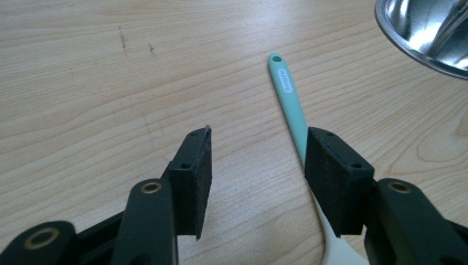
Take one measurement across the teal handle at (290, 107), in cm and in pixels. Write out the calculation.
Physical span ≈ 1.3 cm
Edges: (283, 110), (300, 105)
Span in pixels = √((300 - 283)² + (110 - 105)²) = 18 px
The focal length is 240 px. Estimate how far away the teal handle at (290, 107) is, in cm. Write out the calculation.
Depth = focal length · physical span / span in pixels = 240 · 1.3 / 18 = 17.3 cm
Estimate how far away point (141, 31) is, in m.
0.214
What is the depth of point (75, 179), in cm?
14.5
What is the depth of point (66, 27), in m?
0.212
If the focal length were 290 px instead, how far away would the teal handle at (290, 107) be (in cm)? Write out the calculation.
Depth = focal length · physical span / span in pixels = 290 · 1.3 / 18 = 20.9 cm
